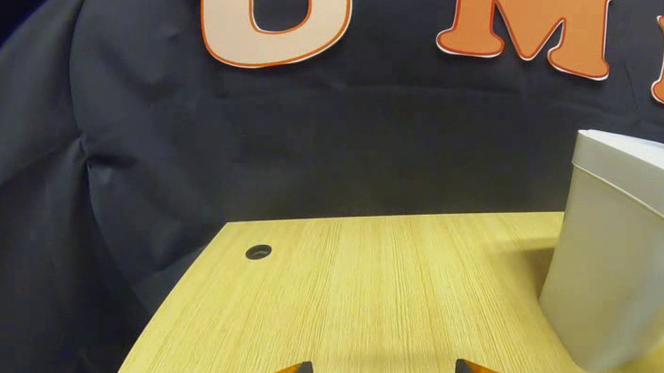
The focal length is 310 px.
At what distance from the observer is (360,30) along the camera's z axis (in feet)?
1.36

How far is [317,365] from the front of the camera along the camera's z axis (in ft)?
0.93

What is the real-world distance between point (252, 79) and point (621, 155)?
1.667 feet

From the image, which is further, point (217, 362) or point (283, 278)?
point (283, 278)

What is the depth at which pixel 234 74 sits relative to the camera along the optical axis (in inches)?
18.24

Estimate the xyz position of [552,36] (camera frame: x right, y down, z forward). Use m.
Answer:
(0.356, -0.329, 0.363)

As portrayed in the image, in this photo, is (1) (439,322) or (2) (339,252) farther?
(2) (339,252)

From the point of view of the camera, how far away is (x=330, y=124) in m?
0.51

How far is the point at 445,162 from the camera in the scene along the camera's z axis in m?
0.53

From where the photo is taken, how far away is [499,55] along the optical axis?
0.41 meters

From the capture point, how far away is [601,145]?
0.20m

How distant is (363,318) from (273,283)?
16.0 centimetres

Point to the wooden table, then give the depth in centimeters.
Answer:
[359, 300], 38.2 centimeters

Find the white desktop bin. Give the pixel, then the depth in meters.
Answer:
[636,271], 0.153 meters

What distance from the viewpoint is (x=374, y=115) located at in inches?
19.28

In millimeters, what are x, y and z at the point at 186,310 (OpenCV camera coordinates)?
(-229, 198, 386)

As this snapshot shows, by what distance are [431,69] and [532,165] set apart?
0.29 meters

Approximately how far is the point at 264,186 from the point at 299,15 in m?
0.36

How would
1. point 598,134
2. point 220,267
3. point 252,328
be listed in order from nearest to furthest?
1. point 598,134
2. point 252,328
3. point 220,267
